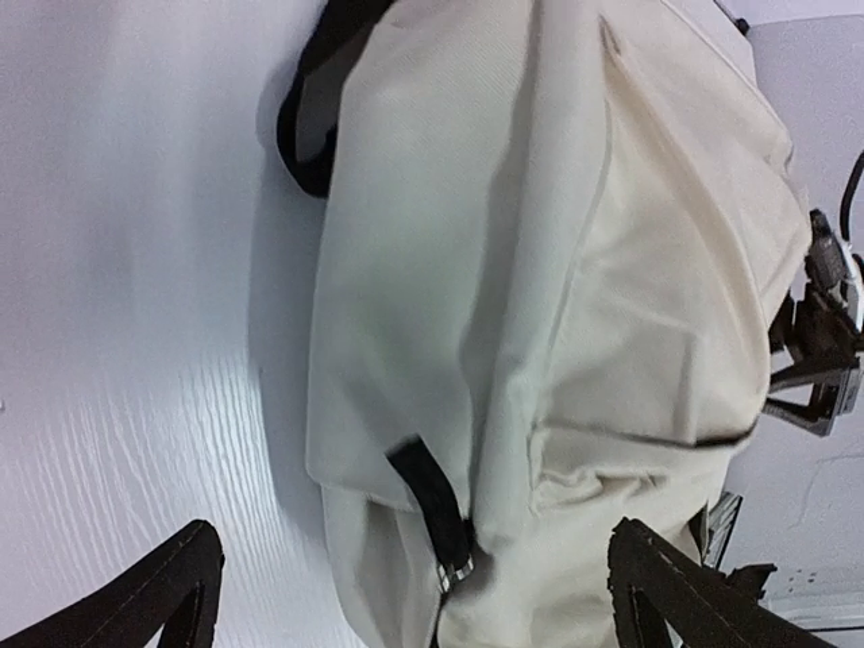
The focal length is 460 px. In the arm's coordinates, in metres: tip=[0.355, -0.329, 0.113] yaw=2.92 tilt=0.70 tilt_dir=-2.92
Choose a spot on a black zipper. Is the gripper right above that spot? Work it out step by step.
Black zipper: at (432, 494)
Where the gripper would land: (310, 452)
Offset right in the image ≈ 0.022 m
Offset up in the image ≈ -0.006 m
Image right, in the arm's axes = (cos(yaw), sin(yaw)) = (cos(2.92), sin(2.92)) = (-0.976, 0.220)
Image up, in the arm's axes = (-sin(yaw), cos(yaw)) = (-0.220, -0.976)
Move = offset right · image right + offset up · image up = 0.022 · (-0.976, 0.220) + (-0.006) · (-0.220, -0.976) = (-0.020, 0.011) m
New position = tip + move = (0.355, -0.329) + (-0.020, 0.011) = (0.335, -0.318) m
Length of the move = √((-0.020)² + 0.011²) = 0.023 m
Lined up (within 0.02 m)? 0.023 ≥ 0.02, so no
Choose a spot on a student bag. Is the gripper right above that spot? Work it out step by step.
Student bag: at (540, 269)
Where the gripper would land: (310, 452)
Offset right in the image ≈ 0.050 m
Offset up in the image ≈ 0.059 m
Image right, in the arm's axes = (cos(yaw), sin(yaw)) = (cos(2.92), sin(2.92)) = (-0.976, 0.220)
Image up, in the arm's axes = (-sin(yaw), cos(yaw)) = (-0.220, -0.976)
Move = offset right · image right + offset up · image up = 0.050 · (-0.976, 0.220) + 0.059 · (-0.220, -0.976) = (-0.062, -0.047) m
New position = tip + move = (0.355, -0.329) + (-0.062, -0.047) = (0.293, -0.376) m
Length of the move = √((-0.062)² + (-0.047)²) = 0.078 m
Lined up (within 0.02 m)? 0.078 ≥ 0.02, so no
